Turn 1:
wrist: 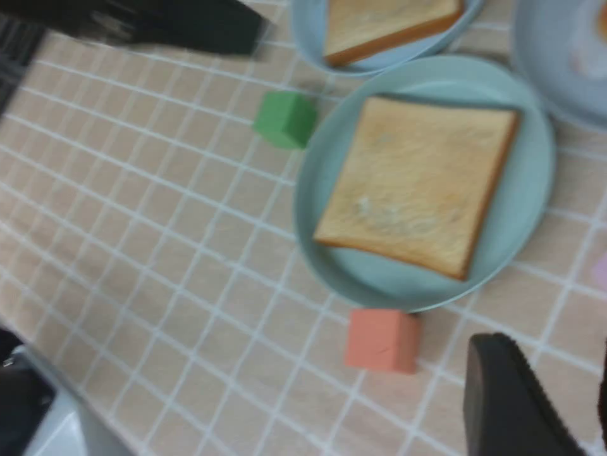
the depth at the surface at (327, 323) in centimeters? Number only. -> 41.9
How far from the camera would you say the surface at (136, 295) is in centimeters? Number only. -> 54.4
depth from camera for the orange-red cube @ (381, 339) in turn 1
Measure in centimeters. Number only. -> 35.7
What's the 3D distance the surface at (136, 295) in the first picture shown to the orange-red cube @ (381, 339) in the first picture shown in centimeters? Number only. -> 27.8
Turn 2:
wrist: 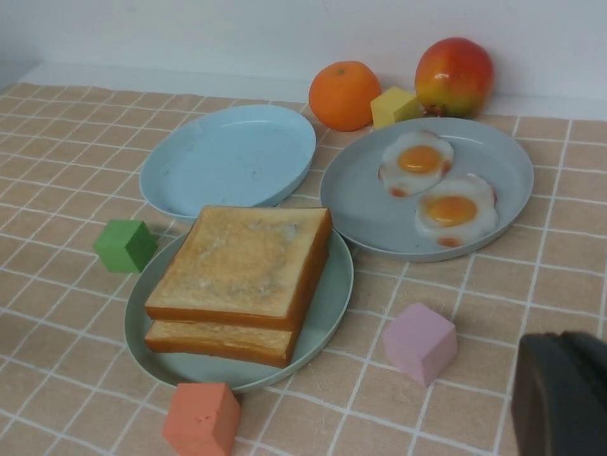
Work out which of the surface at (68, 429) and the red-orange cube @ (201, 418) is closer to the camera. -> red-orange cube @ (201, 418)
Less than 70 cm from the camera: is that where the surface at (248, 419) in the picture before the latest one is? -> Yes.
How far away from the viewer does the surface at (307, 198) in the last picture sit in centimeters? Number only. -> 55.8
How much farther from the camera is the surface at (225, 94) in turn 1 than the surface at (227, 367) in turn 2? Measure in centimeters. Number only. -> 13.7
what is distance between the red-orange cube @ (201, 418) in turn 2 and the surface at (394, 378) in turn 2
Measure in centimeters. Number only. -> 13.2
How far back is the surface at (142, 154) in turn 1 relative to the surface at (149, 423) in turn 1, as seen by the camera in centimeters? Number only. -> 13.1
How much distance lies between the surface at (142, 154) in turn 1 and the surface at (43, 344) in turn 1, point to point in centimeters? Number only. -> 21.8
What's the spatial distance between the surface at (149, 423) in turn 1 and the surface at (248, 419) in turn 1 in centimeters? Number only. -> 10.4
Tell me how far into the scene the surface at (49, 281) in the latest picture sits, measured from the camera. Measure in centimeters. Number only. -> 56.3
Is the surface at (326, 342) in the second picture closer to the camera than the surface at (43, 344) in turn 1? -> Yes.
